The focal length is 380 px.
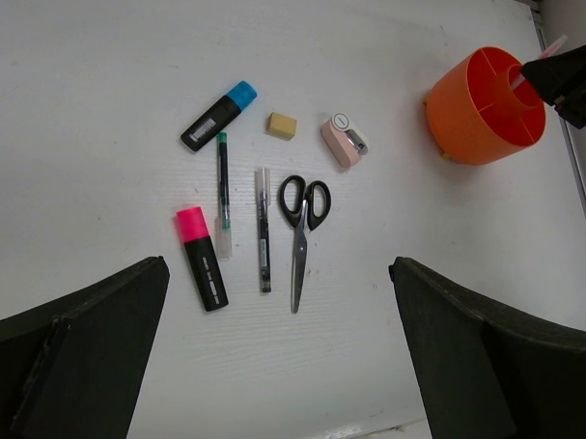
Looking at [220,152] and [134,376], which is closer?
[134,376]

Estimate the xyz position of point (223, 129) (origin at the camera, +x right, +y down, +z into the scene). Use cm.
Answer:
(-7.9, -10.2, 43.1)

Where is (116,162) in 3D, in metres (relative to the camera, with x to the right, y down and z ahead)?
(-0.177, -0.057, 0.377)

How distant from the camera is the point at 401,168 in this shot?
52.2 cm

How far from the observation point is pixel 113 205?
0.367 metres

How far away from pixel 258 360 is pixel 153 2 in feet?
1.375

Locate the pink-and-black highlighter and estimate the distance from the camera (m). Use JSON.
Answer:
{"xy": [202, 259], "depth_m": 0.372}

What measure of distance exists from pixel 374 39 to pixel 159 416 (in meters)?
0.558

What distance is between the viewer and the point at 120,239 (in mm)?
362

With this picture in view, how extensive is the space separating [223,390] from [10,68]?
1.218 ft

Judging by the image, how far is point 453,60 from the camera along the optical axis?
2.050 feet

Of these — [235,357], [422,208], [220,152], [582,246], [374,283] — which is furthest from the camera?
[582,246]

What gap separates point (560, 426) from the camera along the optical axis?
0.197 ft

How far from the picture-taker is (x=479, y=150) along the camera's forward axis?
0.503m

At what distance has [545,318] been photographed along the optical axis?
56.3 centimetres

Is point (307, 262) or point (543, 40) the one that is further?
point (543, 40)

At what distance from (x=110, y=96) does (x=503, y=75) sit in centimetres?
46.8

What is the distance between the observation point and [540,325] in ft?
0.261
